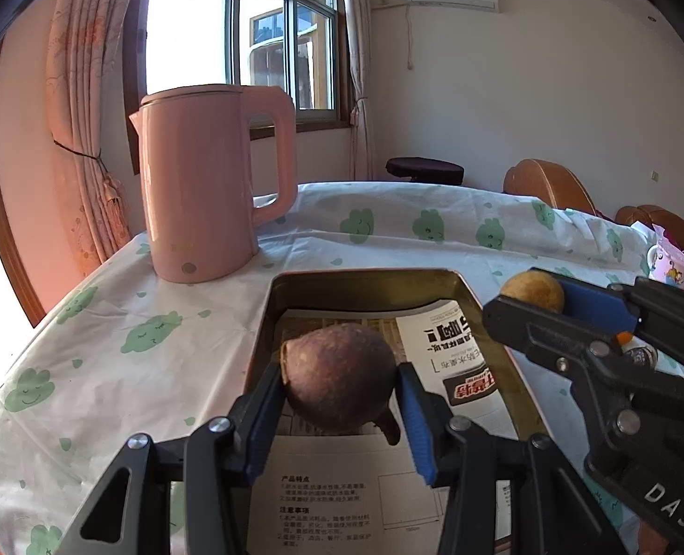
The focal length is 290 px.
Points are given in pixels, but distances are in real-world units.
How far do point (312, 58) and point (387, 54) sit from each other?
746 mm

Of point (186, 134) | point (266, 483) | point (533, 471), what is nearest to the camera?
point (533, 471)

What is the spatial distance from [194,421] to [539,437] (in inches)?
7.36

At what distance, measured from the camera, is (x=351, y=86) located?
1.944 metres

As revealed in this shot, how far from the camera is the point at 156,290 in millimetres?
278

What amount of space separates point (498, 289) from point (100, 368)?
0.402 meters

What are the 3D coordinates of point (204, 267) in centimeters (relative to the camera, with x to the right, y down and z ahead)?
(-15.2, -1.3, 29.1)

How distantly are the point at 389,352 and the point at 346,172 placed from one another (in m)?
2.347

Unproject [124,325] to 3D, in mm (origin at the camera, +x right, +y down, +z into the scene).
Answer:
(-219, 44, 223)

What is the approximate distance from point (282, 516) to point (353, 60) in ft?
8.146

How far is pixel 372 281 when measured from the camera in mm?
229

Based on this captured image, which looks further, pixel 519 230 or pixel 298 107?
pixel 298 107

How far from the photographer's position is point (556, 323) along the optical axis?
0.071 meters

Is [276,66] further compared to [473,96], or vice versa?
[473,96]

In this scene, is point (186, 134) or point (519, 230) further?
point (519, 230)

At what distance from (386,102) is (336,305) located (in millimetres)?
2537

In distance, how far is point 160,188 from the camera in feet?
0.806

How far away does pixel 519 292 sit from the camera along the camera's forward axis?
0.091 meters

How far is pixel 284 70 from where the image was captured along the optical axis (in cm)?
143.7

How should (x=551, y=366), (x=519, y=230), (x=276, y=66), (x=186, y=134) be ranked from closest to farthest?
(x=551, y=366) < (x=186, y=134) < (x=519, y=230) < (x=276, y=66)

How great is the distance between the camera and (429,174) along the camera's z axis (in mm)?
1895

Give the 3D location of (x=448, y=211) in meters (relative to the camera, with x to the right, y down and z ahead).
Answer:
(0.149, -0.094, 0.375)

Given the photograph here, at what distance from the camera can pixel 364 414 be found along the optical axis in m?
0.098
